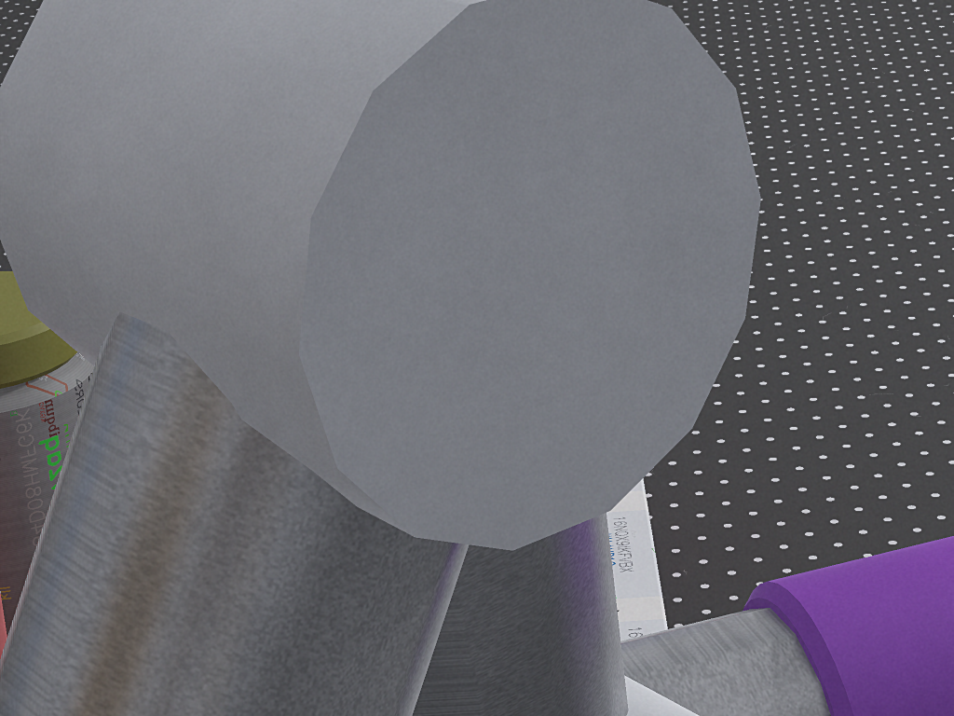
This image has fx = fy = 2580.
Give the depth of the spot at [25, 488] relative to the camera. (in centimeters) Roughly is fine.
Approx. 70 cm.
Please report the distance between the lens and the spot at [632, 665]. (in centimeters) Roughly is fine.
Approx. 56 cm.
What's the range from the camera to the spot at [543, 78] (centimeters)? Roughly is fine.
Approx. 35 cm.
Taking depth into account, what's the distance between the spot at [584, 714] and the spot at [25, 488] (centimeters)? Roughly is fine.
Approx. 26 cm.
